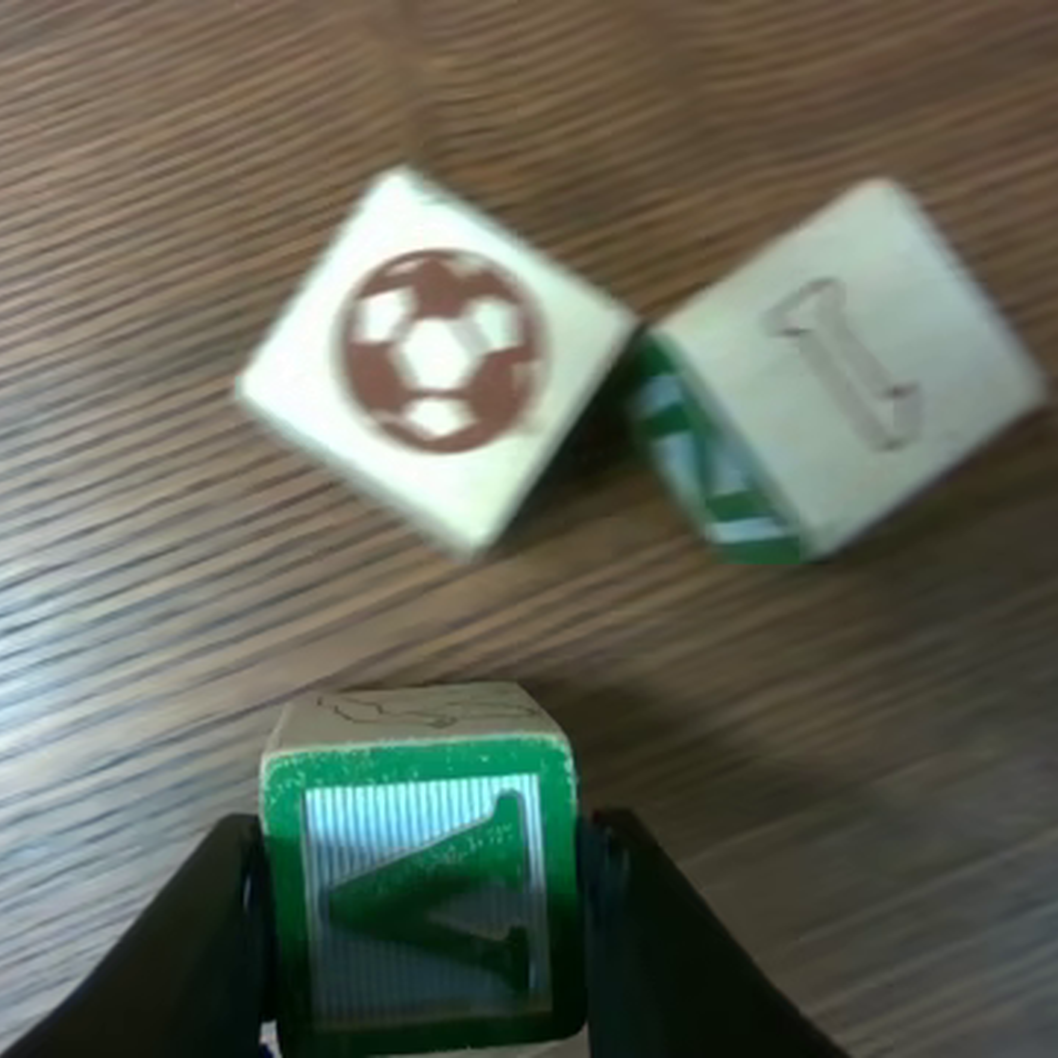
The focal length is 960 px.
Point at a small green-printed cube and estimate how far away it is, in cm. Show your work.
Pixel: (844, 368)
Edges: (740, 267), (906, 495)
Span in pixels = √((906 - 740)² + (495 - 267)²) = 282 px
Actual span ≈ 2.9 cm
Distance = focal length × actual span / span in pixels = 960 × 2.9 / 282 = 9.9 cm
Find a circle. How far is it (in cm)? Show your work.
Pixel: (439, 321)
Edges: (339, 352), (542, 352)
Span in pixels = 542 - 339 = 203 px
Actual span ≈ 2.1 cm
Distance = focal length × actual span / span in pixels = 960 × 2.1 / 203 = 9.9 cm
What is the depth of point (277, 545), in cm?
12.8
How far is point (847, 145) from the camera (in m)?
0.13
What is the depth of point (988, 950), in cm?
12.5
